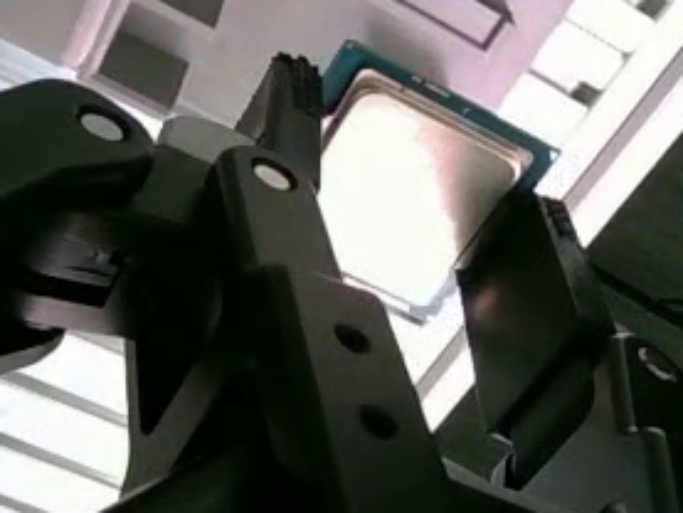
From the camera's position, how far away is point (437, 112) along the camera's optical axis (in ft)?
0.512

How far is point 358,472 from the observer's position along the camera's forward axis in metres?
0.076

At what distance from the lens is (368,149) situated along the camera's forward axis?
158 mm

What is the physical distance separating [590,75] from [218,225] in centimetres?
28.4

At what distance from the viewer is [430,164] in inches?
6.26

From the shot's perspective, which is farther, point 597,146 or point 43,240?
point 597,146

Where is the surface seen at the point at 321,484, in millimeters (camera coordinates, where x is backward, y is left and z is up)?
(-75, 2, -17)

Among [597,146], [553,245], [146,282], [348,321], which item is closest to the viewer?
[348,321]

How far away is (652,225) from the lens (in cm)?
138.7

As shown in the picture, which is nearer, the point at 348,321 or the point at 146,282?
the point at 348,321

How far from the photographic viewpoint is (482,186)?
16.1cm

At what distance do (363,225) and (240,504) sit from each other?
0.089m

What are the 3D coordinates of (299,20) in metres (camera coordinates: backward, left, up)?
(-0.343, 0.015, 0.083)

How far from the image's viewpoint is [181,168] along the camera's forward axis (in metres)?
0.118

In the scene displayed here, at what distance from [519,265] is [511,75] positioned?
21.5cm

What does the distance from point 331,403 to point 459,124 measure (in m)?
0.085

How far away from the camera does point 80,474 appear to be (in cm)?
47.5

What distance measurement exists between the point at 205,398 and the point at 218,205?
0.86 inches

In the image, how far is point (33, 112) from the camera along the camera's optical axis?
0.343 ft

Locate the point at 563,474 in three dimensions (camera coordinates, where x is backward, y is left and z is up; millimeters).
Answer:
(-116, -26, -26)

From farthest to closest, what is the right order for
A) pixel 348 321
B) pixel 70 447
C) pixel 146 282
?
pixel 70 447, pixel 146 282, pixel 348 321

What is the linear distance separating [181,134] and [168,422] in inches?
1.51

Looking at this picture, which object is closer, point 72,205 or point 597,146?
point 72,205
